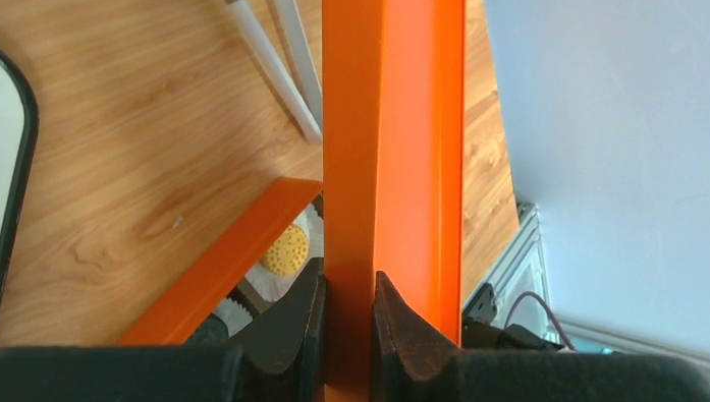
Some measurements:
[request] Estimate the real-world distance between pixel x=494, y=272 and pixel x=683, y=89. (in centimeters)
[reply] About 36.9 cm.
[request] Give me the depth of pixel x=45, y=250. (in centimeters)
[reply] About 26.8 cm from the camera.
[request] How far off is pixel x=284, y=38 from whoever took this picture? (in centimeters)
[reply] Around 38.6 cm.
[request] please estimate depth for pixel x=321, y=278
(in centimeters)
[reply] Roughly 11.7 cm.
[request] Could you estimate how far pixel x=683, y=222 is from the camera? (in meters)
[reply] Pixel x=683, y=222 sits about 0.685 m away.
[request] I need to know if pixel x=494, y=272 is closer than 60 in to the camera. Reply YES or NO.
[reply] YES
